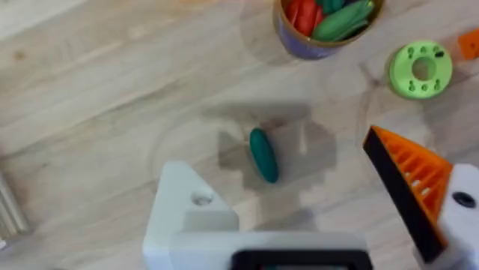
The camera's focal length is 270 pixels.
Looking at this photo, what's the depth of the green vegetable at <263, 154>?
Seen from the camera, the green vegetable at <263, 154> lies at a depth of 0.442 metres.

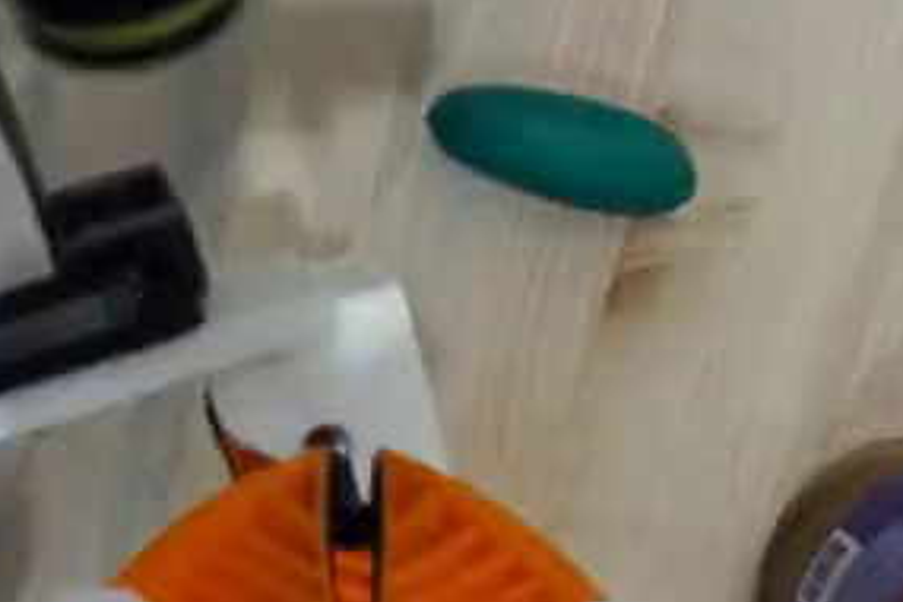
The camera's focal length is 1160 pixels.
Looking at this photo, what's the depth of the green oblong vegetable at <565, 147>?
Seen from the camera, the green oblong vegetable at <565, 147> lies at a depth of 0.360 metres.

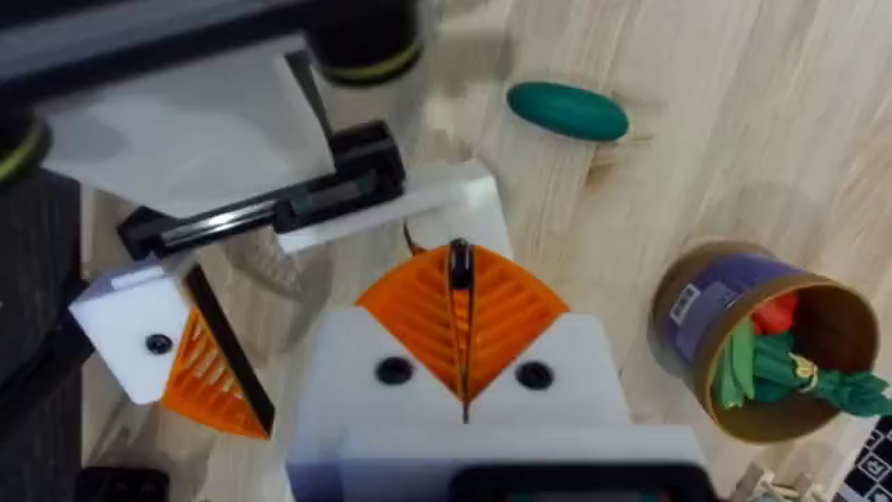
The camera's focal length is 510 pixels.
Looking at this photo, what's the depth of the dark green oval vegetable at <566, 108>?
Seen from the camera, the dark green oval vegetable at <566, 108> lies at a depth of 0.350 metres.

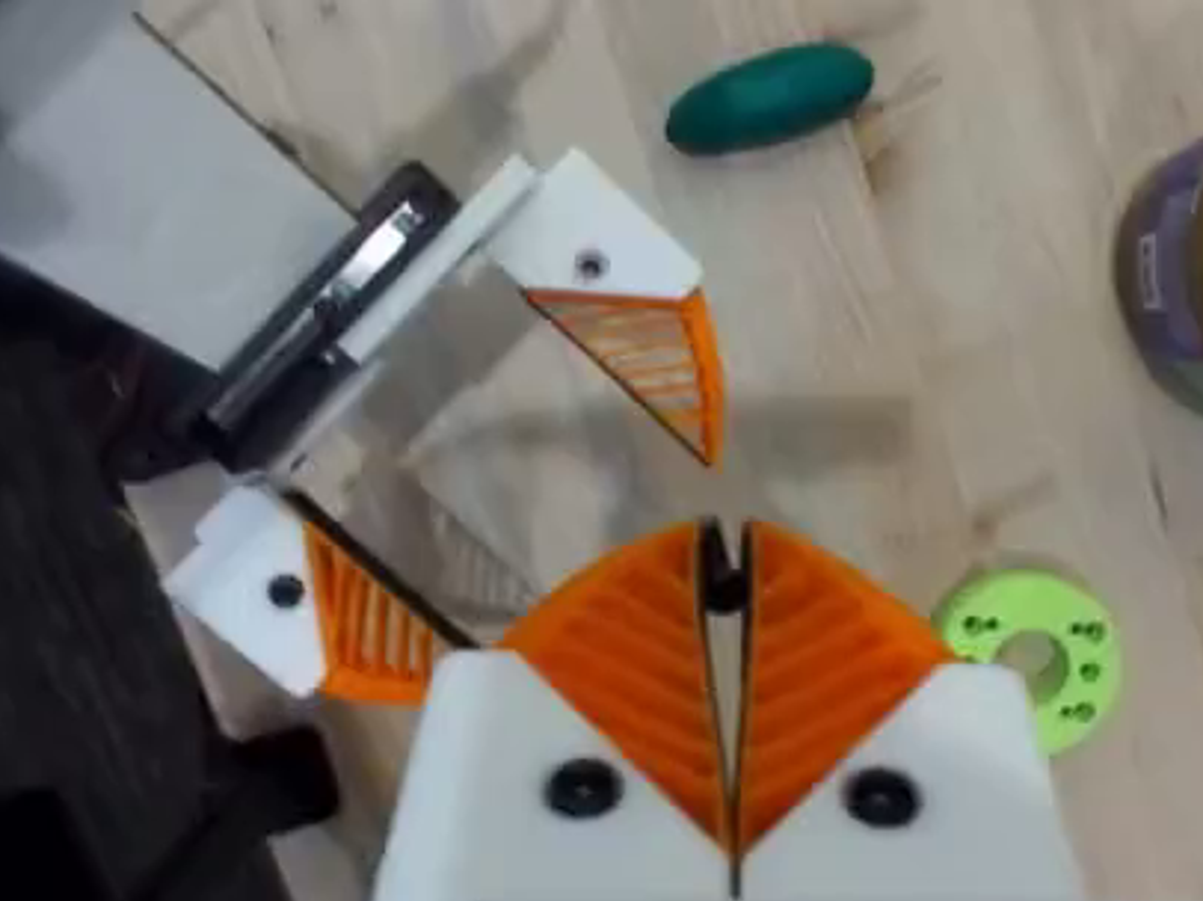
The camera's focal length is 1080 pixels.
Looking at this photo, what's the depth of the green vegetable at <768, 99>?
Seen from the camera, the green vegetable at <768, 99> lies at a depth of 0.450 metres.

